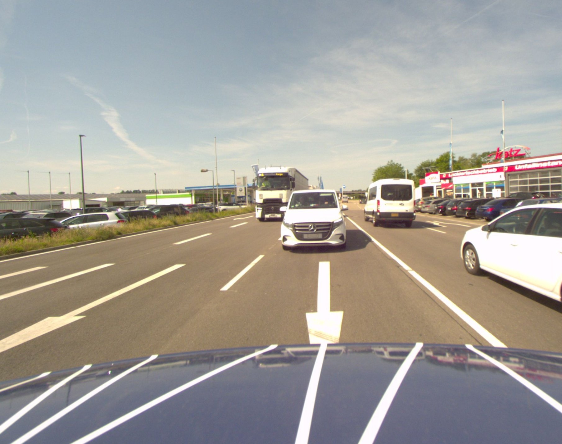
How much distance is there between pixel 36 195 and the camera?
82.3m

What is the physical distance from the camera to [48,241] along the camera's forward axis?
11212 mm

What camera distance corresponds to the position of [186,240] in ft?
42.3

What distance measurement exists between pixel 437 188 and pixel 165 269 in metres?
51.5

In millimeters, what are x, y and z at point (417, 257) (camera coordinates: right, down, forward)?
(3850, 997, 7504)

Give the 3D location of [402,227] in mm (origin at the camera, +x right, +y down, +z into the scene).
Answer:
(6041, 294, 13154)

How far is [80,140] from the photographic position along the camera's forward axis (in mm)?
26781

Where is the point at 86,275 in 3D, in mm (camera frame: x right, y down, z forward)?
(-4443, 1227, 7560)

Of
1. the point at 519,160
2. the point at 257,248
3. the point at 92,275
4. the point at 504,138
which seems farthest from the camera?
the point at 519,160

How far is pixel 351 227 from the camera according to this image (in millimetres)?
15362

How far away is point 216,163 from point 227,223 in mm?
9868

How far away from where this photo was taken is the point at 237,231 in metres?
15.5

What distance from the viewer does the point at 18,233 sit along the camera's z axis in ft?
42.8

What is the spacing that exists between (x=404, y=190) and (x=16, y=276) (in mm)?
12838

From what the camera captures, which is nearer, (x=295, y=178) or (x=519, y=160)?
(x=295, y=178)

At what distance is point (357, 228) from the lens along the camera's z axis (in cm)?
1476

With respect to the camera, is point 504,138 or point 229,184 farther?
point 229,184

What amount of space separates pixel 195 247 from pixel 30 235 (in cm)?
536

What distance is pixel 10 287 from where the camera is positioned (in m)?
6.94

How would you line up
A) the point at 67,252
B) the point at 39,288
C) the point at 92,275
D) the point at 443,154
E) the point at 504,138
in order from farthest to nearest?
the point at 443,154 > the point at 504,138 > the point at 67,252 > the point at 92,275 > the point at 39,288

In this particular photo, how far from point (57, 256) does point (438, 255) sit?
38.4 ft

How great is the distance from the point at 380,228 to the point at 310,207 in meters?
4.86

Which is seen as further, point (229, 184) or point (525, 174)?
point (229, 184)
